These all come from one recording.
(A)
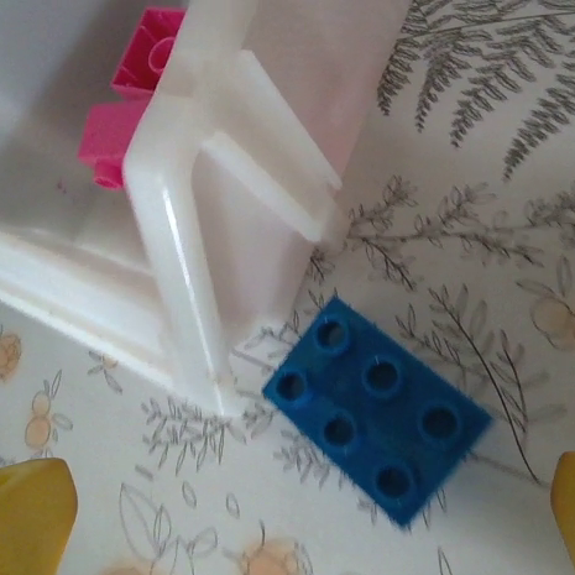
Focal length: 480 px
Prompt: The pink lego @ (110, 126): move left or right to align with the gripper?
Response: Right

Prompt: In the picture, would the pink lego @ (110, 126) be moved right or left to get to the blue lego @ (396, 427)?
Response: Right

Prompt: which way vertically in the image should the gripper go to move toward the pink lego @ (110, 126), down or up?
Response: Up

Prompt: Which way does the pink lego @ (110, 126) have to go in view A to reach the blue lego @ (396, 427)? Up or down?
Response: Down

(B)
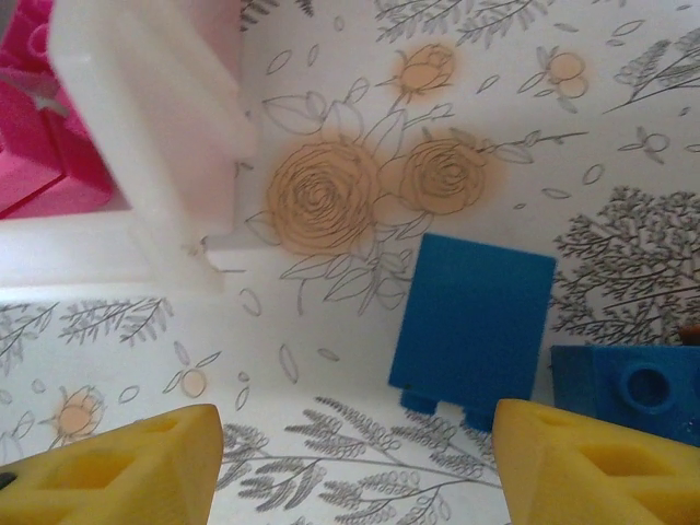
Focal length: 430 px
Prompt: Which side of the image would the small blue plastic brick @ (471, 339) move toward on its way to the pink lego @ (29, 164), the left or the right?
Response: Left

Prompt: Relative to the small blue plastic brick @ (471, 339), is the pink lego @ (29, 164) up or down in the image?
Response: Up

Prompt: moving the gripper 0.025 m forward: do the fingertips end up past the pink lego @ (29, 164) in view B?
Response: No

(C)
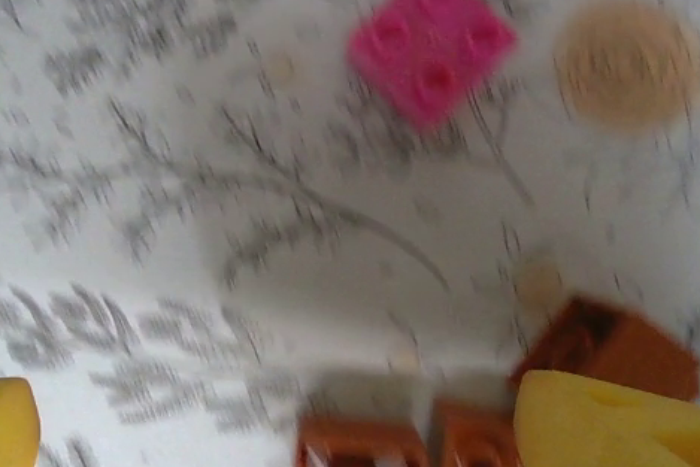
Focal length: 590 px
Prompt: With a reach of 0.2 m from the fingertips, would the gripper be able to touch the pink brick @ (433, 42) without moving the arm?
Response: Yes

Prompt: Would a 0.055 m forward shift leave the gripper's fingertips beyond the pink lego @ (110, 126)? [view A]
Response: No

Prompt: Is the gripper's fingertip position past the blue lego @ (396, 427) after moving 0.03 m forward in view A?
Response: Yes

